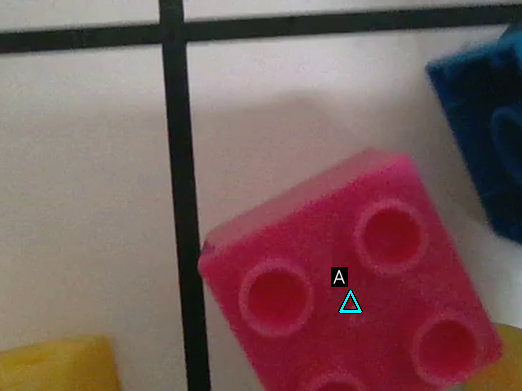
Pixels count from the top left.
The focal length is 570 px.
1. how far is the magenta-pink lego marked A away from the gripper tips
around 2.7 centimetres
